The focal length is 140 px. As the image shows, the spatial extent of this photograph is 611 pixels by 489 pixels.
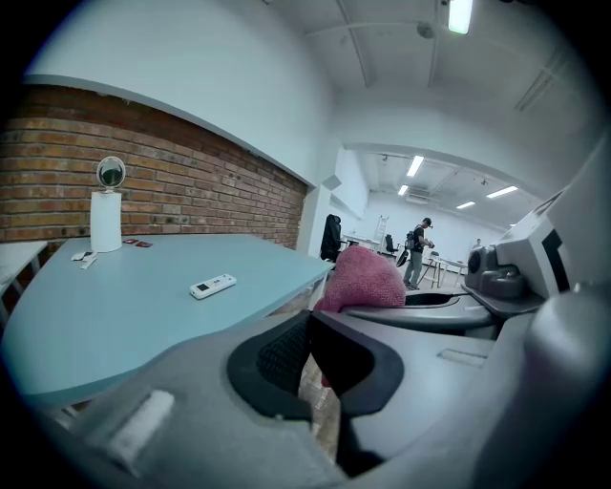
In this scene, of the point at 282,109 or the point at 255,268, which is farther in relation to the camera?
the point at 282,109

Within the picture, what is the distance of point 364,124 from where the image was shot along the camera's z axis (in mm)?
1575

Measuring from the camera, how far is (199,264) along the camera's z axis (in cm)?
45.1

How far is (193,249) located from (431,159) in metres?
2.535

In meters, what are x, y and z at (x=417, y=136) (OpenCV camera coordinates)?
(1.343, -1.277, 1.274)

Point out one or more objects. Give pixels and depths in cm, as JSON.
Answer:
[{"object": "white remote control", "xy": [213, 285], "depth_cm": 33.0}, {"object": "pink cloth", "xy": [363, 281], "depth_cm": 10.7}]

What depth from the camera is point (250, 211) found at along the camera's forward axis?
1.187 m

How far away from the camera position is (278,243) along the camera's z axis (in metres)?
1.640

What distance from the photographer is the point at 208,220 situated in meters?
0.869

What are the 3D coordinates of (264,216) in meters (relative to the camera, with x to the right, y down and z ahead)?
(-0.419, -0.232, 1.355)

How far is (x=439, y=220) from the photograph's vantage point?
418.4 cm

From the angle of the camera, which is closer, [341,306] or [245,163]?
[341,306]

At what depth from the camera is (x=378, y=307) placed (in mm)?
91

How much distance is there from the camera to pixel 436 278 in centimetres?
280.7

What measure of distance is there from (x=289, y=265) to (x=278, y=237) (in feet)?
3.231

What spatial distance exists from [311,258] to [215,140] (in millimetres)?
1003

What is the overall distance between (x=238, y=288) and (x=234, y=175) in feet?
3.021

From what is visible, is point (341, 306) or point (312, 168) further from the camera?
point (312, 168)
